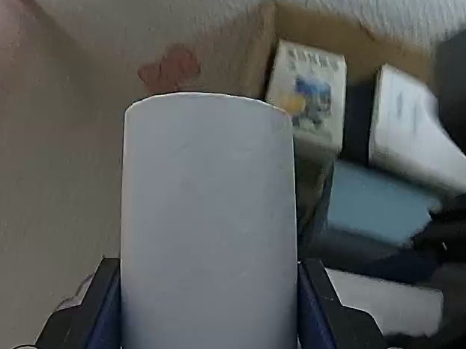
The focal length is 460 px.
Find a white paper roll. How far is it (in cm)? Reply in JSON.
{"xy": [208, 271], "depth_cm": 10.6}
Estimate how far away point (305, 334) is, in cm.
10.6
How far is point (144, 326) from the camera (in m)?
0.11
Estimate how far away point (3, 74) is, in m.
0.34
